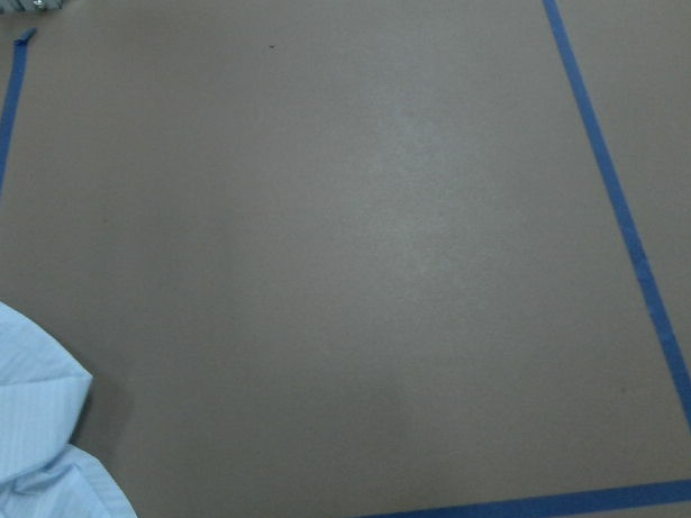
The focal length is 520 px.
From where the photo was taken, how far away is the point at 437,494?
0.261m

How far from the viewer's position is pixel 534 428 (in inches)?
10.72

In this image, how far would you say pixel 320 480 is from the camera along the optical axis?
26.3 centimetres

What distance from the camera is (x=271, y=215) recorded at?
0.330 metres

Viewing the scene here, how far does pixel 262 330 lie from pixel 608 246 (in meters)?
0.212

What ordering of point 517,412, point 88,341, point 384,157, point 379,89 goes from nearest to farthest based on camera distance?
point 517,412
point 88,341
point 384,157
point 379,89

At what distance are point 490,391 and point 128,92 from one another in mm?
316

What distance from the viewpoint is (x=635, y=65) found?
0.368 metres

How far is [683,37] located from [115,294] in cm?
43.0

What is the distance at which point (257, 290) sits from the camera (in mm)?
309

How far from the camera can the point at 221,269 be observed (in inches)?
12.44

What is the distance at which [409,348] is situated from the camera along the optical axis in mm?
292

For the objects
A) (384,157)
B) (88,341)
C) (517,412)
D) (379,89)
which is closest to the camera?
(517,412)

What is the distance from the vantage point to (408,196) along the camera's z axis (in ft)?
1.089

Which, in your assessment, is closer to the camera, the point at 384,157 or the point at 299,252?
the point at 299,252

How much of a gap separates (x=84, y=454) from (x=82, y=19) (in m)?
0.325

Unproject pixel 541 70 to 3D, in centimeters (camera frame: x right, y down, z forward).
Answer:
(13.9, -13.4, 36.9)

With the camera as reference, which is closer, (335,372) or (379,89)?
(335,372)

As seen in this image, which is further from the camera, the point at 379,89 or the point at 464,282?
the point at 379,89

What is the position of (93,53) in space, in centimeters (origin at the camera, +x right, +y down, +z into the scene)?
(-18.9, -15.5, 38.9)

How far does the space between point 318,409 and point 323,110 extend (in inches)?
7.94

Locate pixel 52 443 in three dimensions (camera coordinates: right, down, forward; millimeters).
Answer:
(-155, 98, 274)

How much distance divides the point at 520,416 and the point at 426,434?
0.167 feet
